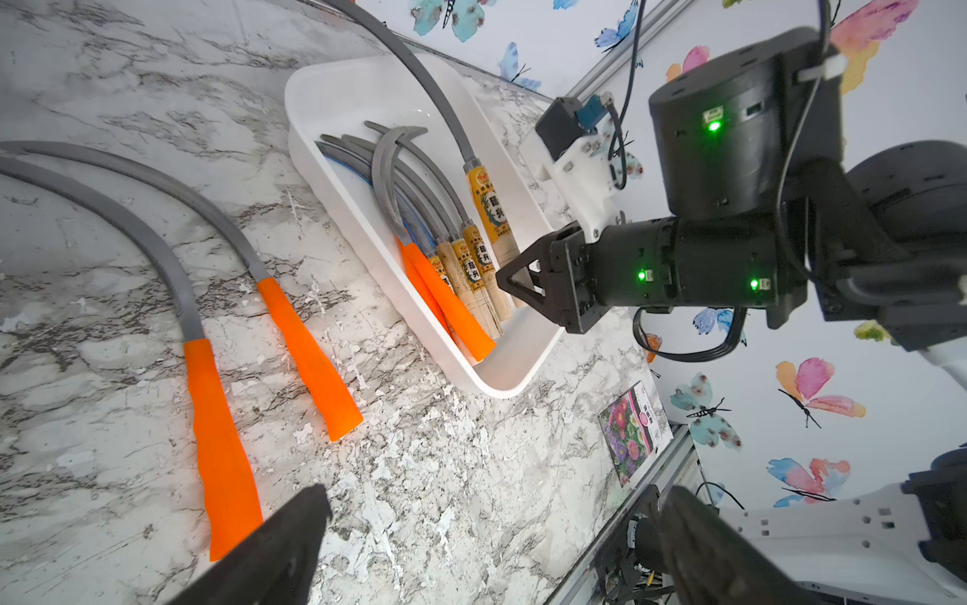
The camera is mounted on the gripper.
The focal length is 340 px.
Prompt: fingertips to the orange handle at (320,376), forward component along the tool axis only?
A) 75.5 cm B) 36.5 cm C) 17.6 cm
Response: C

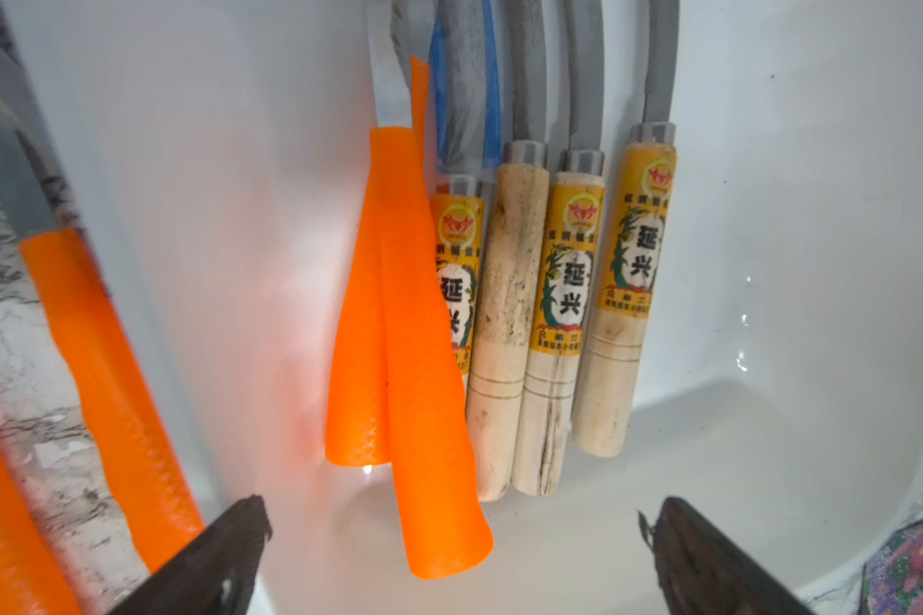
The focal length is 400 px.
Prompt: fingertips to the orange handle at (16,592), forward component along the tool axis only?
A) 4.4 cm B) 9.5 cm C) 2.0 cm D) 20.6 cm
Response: C

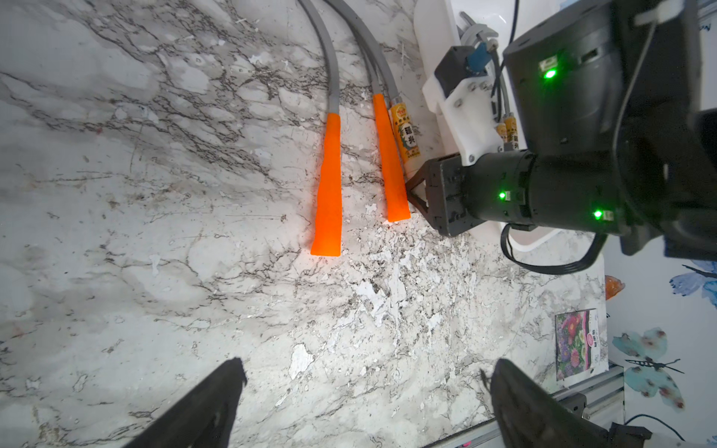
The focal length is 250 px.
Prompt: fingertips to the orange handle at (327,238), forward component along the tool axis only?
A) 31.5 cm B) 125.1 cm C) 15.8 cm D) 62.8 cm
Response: C

